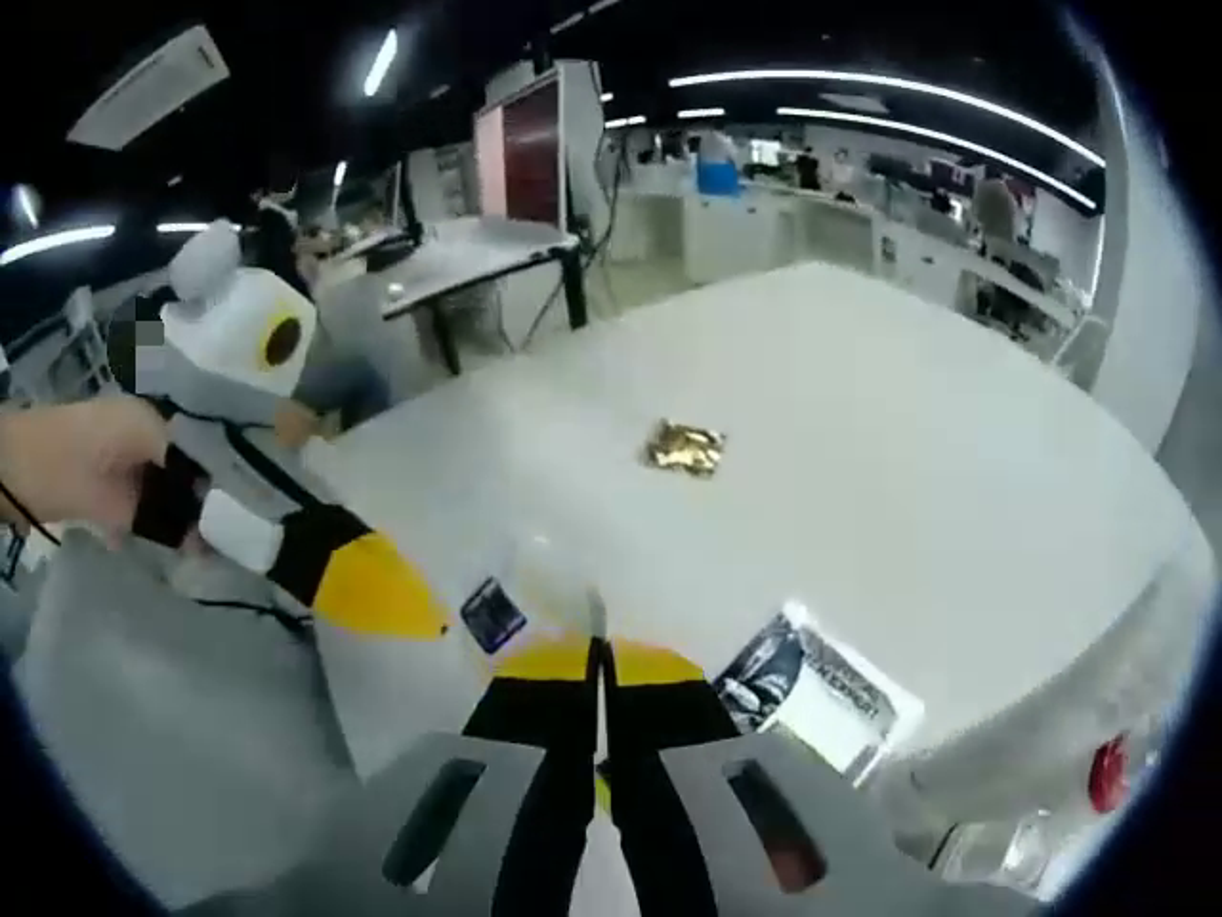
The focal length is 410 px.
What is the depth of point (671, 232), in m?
2.93
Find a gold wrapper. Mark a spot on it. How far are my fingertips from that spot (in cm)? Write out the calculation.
Where the fingertips would meet: pixel (637, 626), depth ≈ 12.8 cm
Gold wrapper: pixel (682, 447), depth ≈ 34.3 cm
Ahead = object depth - fingertip depth = 34.3 - 12.8 = 21.5 cm
Right of the fingertips ≈ 5.6 cm
Down from the fingertips ≈ -6.6 cm
Total distance = sqrt(ahead^2 + right^2 + down^2) = sqrt(21.5^2 + 5.6^2 + (-6.6)^2) = 23.2 cm
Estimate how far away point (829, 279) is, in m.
0.73
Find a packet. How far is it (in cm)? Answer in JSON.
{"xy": [818, 684], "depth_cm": 17.6}
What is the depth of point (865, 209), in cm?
120.9
